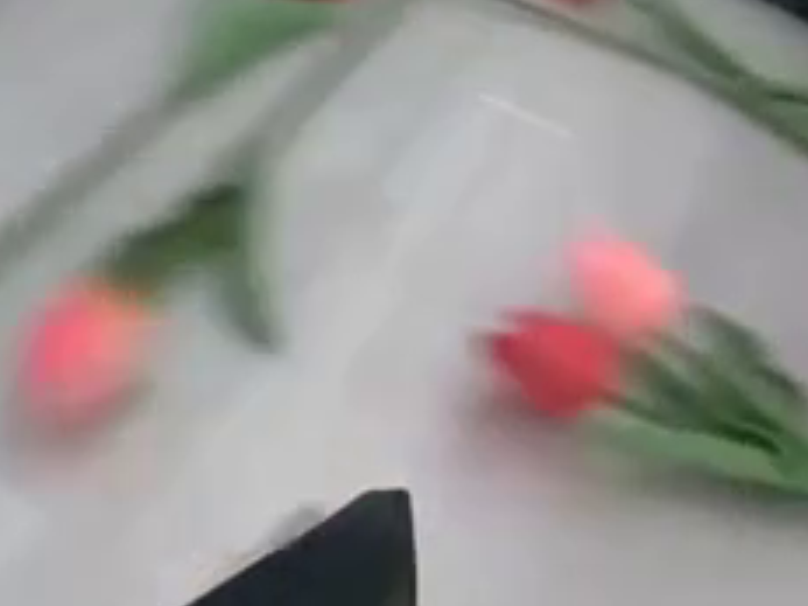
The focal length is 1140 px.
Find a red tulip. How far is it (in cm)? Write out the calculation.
Location: (554, 352)
Endpoints: (514, 315), (600, 401)
Size in the image = sqrt((600 - 514)**2 + (401 - 315)**2) = 122 px
Real size ~ 4.2 cm
Distance = focal length * real size / size in the image = 1140 * 4.2 / 122 = 39.2 cm
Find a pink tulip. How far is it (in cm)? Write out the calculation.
Location: (96, 324)
Endpoints: (26, 338), (139, 375)
Size in the image = sqrt((139 - 26)**2 + (375 - 338)**2) = 119 px
Real size ~ 3.3 cm
Distance = focal length * real size / size in the image = 1140 * 3.3 / 119 = 31.6 cm
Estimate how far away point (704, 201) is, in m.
0.53
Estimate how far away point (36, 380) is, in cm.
31.1
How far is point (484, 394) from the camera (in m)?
0.40
